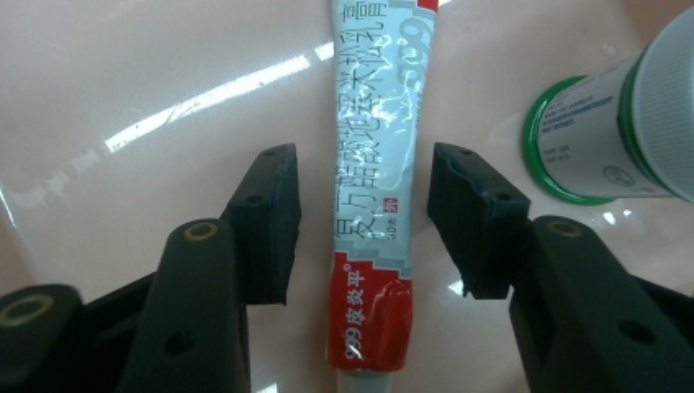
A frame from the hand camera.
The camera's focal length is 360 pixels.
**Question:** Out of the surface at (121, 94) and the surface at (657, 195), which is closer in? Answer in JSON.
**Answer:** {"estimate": "surface at (657, 195)"}

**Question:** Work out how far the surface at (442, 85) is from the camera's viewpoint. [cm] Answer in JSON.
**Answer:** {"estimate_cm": 10.9}

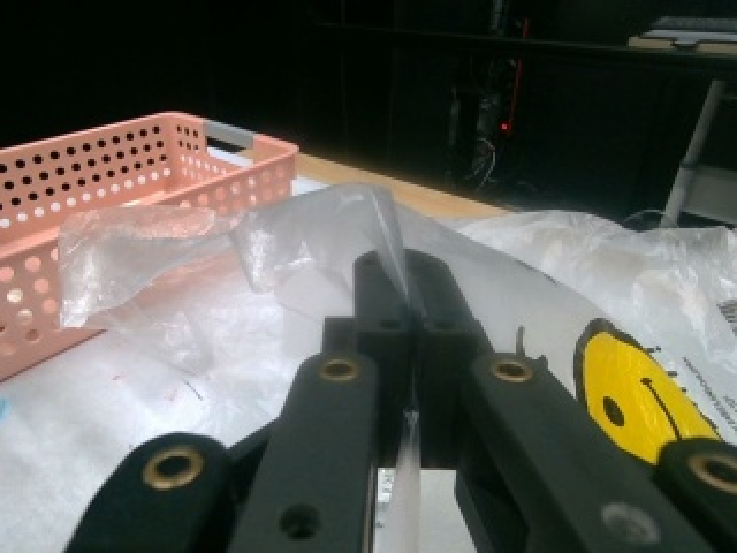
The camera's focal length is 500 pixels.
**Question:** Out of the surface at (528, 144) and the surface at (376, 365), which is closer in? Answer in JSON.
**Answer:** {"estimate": "surface at (376, 365)"}

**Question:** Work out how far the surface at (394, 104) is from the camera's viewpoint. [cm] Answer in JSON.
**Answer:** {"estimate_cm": 169.9}

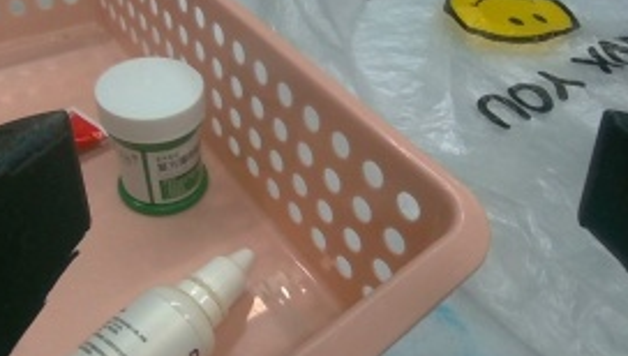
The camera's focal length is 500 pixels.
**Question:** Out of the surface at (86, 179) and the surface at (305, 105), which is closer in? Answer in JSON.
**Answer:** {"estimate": "surface at (305, 105)"}

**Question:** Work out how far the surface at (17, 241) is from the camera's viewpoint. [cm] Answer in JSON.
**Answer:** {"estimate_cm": 6.7}

